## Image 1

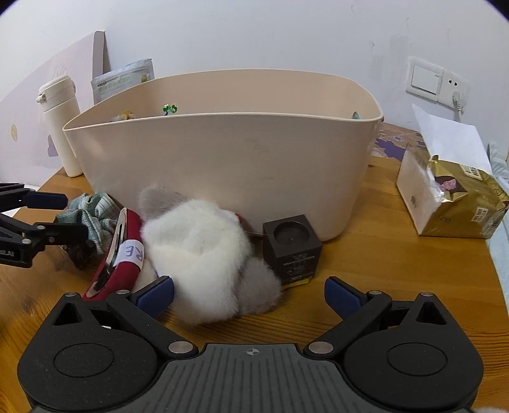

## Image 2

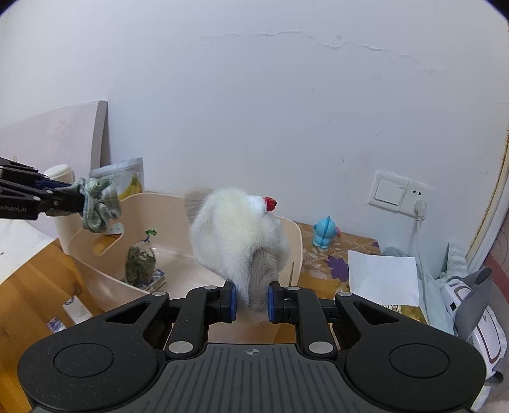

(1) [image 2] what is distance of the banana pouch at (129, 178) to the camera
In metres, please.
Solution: 0.458 m.
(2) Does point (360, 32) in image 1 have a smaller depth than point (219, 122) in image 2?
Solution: Yes.
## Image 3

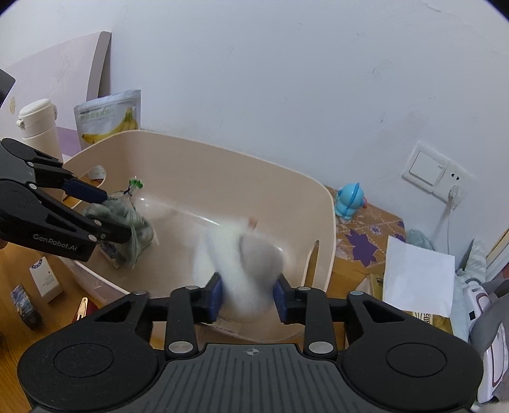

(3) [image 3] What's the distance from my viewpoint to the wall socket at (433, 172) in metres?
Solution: 0.386 m.
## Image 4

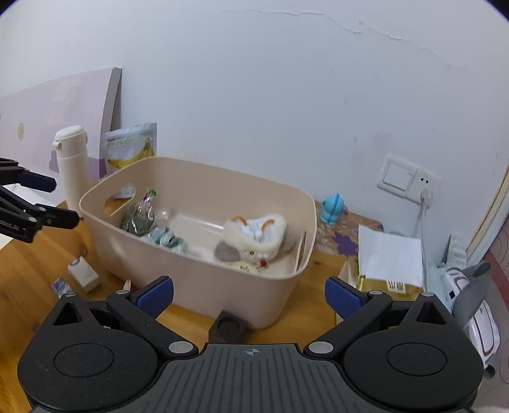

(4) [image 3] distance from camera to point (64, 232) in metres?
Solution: 0.113 m.
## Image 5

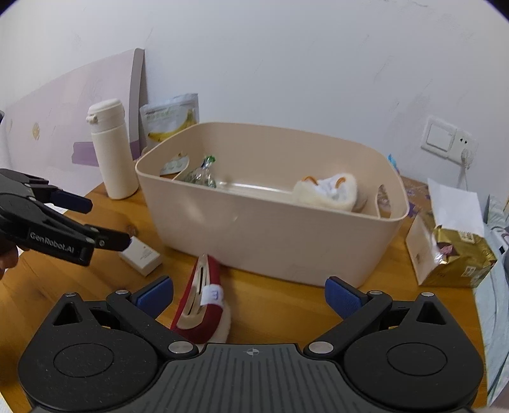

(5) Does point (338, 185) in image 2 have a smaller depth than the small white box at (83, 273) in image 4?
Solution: No.
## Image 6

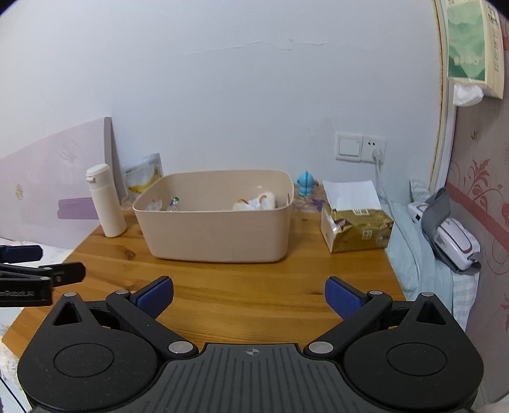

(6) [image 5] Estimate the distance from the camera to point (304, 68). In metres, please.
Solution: 0.459 m.
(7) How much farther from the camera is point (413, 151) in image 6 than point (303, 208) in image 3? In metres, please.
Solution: 0.384 m.
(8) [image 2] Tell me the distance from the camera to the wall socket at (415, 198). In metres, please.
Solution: 0.494 m.
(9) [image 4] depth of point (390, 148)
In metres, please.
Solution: 0.480 m.
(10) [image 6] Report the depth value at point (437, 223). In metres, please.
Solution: 0.461 m.
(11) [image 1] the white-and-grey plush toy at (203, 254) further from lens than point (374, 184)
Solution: No.
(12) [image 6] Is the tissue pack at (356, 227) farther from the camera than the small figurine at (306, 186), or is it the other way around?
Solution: The small figurine.
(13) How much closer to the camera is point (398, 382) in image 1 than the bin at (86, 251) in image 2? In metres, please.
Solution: 0.245 m.
